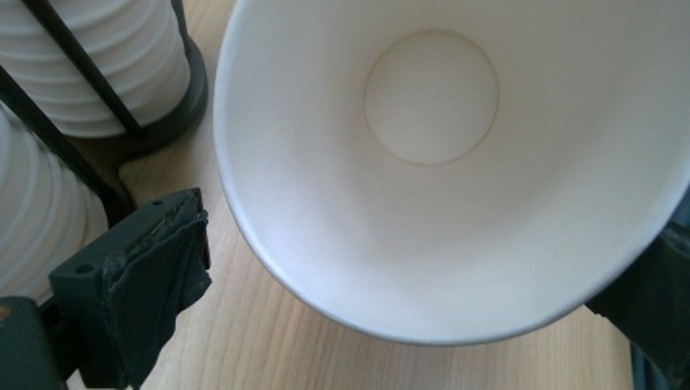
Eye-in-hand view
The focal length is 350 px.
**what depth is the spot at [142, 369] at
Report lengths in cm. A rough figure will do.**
6 centimeters.

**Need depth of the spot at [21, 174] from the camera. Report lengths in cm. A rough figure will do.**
11 centimeters.

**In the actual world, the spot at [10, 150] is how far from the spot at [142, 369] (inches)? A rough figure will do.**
4 inches.

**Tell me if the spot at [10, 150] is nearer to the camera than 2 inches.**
No.

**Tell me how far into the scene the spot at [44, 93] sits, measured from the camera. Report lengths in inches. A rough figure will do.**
6 inches.

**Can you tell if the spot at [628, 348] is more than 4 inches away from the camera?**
Yes.

